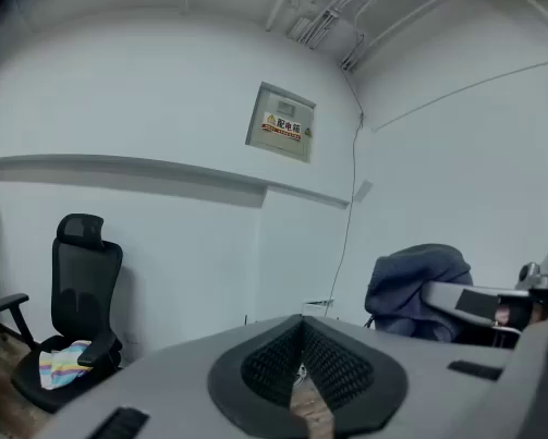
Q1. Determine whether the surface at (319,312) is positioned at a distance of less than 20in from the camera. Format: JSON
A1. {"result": false}

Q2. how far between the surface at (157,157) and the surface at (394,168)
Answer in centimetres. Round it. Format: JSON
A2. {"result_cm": 151}

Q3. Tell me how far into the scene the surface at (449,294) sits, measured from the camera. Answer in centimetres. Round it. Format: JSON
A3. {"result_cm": 8}

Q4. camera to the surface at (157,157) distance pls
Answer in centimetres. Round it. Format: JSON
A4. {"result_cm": 82}

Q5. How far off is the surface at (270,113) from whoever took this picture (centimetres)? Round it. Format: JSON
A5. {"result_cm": 111}

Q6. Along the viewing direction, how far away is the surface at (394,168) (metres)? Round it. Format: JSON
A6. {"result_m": 0.97}

